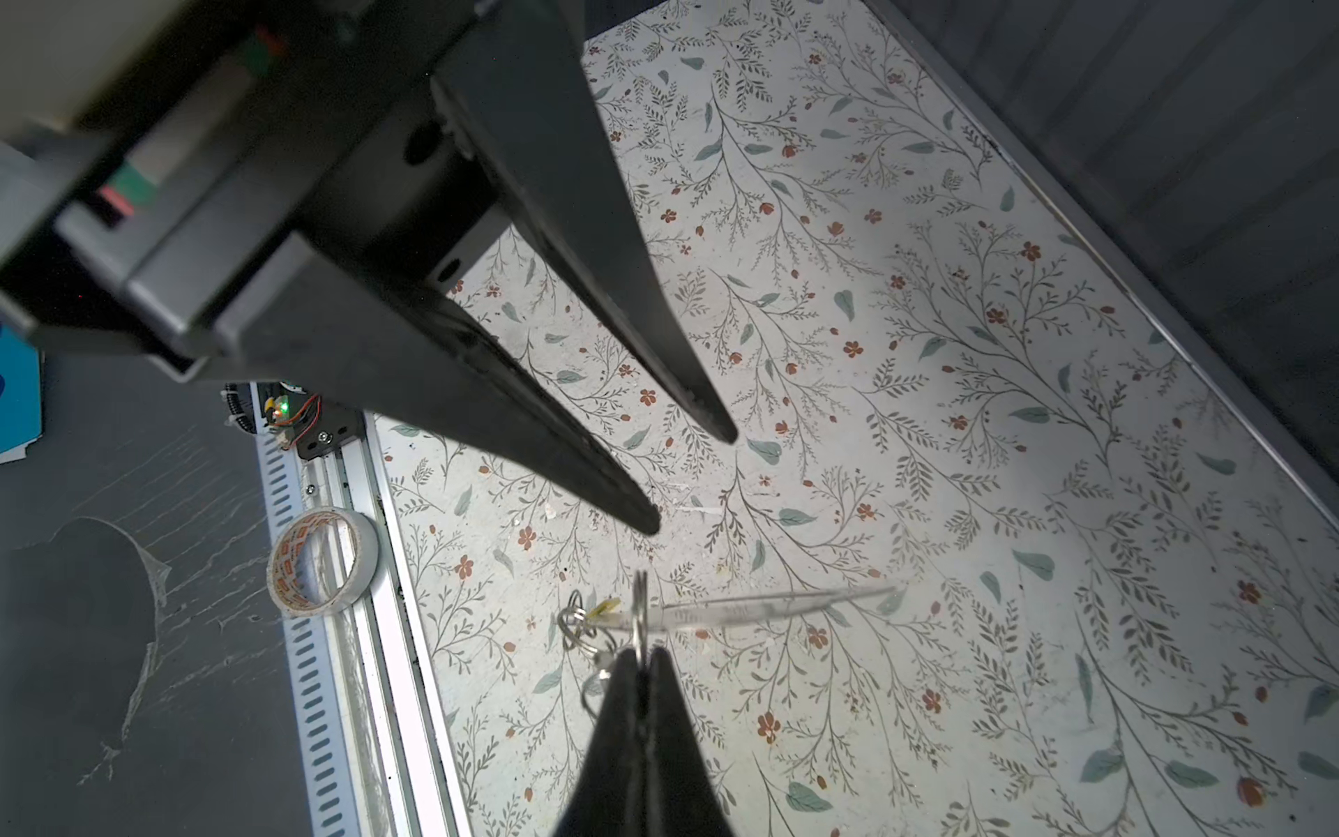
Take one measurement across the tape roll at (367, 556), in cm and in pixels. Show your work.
Actual size ≈ 9.9 cm
Edges: (268, 564), (379, 558)
Size in the image = √((379 - 268)² + (564 - 558)²) = 111 px
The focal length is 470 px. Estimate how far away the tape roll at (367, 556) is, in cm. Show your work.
Distance from the camera = focal length × actual size / size in the image = 470 × 9.9 / 111 = 41.9 cm
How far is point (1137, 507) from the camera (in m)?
0.380
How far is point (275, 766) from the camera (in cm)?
40.8
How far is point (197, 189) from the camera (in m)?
0.063
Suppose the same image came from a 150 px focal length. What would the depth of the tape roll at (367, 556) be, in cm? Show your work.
Distance from the camera = focal length × actual size / size in the image = 150 × 9.9 / 111 = 13.4 cm
